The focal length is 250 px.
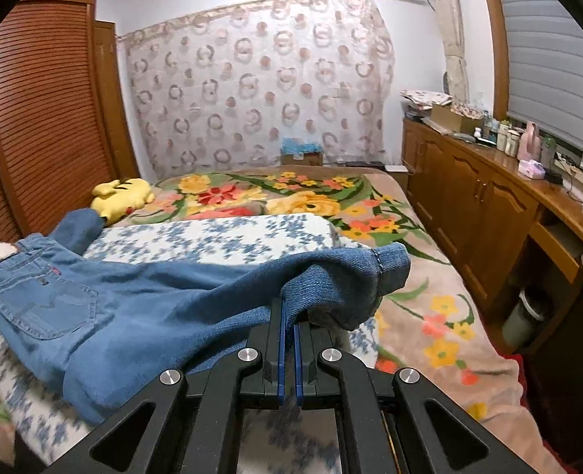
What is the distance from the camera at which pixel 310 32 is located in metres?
1.459

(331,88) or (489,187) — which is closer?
(489,187)

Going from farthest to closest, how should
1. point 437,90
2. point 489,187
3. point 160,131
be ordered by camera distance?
1. point 160,131
2. point 437,90
3. point 489,187

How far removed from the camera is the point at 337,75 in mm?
1645

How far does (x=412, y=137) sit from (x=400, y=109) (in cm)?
28.3

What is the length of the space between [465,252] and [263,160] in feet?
5.380

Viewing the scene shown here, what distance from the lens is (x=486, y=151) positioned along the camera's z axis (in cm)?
103.6

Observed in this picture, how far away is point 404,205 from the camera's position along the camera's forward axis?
106.4cm

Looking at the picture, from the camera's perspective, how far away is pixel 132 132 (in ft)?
6.049

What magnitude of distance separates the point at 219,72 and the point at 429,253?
6.197 feet

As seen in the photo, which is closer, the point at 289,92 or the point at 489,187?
the point at 489,187

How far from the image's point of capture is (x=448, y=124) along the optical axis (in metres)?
1.267

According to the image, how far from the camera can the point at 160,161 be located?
2.060 metres

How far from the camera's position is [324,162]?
1.959m

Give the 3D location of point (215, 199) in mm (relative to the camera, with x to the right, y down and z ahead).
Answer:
(-371, -186, 1225)

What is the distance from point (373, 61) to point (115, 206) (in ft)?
6.331

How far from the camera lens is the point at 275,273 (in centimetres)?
12.3

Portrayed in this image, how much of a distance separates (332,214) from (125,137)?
1.866 m

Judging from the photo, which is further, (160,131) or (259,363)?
(160,131)

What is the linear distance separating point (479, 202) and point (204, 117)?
1.995m

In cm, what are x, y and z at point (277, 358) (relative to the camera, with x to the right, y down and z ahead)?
(-0.5, 4.1, 8.2)

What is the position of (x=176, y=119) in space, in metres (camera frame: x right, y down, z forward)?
(-0.959, -0.990, 1.847)

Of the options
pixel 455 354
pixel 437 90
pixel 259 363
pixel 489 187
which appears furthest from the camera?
pixel 437 90
